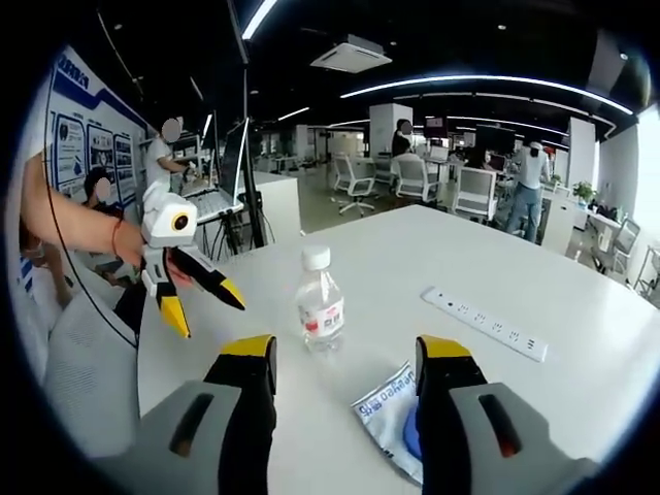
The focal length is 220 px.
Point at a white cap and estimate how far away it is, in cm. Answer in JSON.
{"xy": [315, 255], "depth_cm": 23.1}
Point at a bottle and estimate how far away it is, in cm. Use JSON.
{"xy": [320, 299], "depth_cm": 24.6}
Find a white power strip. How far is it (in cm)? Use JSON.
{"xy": [505, 337], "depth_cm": 28.3}
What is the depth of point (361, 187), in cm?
323.6
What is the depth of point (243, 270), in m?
0.529
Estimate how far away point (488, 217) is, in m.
2.093
